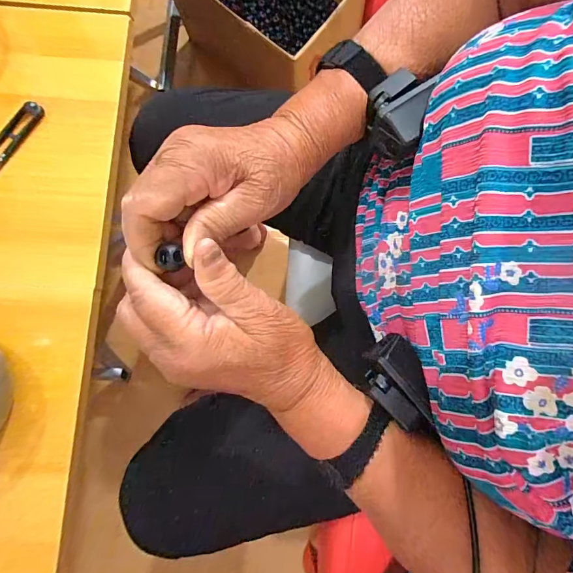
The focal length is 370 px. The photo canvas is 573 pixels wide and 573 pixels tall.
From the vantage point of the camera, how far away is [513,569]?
220mm

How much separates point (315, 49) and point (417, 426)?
725 mm

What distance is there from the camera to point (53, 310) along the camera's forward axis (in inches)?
15.40

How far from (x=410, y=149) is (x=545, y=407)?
0.529ft

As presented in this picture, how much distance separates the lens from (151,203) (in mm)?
205

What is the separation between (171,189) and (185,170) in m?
0.01

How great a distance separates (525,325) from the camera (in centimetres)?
16.5

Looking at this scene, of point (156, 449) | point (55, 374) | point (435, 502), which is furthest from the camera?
point (156, 449)

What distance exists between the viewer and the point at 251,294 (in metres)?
0.22

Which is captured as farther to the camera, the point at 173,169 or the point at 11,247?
the point at 11,247

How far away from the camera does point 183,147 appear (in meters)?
0.20

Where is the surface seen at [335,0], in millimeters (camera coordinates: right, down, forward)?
(117, -675, 799)

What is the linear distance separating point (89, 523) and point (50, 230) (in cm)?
67.9

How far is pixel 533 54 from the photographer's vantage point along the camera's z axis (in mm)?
152

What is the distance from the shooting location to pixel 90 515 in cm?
81.8

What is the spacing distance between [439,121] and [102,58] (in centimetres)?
37.8

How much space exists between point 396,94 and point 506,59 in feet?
0.24

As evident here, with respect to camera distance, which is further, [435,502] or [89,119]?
[89,119]

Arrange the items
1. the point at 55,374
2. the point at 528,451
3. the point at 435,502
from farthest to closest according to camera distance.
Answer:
the point at 55,374, the point at 435,502, the point at 528,451

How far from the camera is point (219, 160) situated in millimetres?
205

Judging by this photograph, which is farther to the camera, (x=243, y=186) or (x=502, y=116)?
(x=243, y=186)

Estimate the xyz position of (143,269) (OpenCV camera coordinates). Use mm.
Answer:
(-81, -11, 225)

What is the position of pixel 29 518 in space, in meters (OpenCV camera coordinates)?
(-0.220, 0.199, 0.377)
